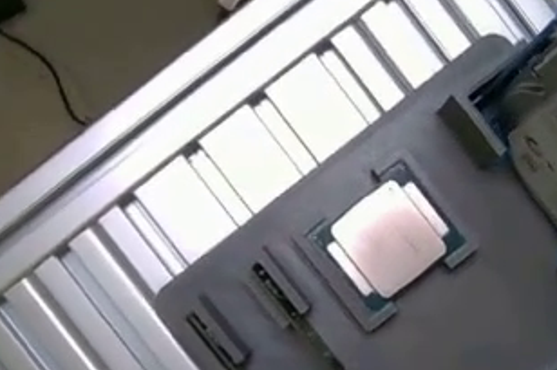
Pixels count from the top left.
Could you tell me whether the square silver processor chip at (386,242) would fit into a gap 12 cm wide?
1. No 2. Yes
Answer:
2
